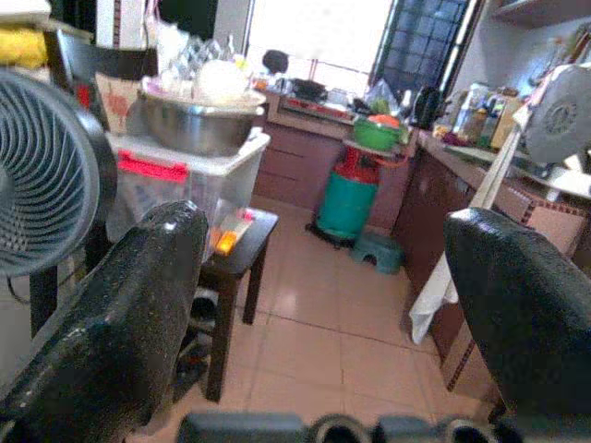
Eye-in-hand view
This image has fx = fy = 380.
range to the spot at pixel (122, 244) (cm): 7
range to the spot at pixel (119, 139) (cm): 79
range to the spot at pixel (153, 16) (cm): 111
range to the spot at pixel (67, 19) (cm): 93
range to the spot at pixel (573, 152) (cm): 92
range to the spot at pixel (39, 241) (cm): 47
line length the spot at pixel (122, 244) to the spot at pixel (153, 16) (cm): 126
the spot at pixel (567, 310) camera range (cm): 6
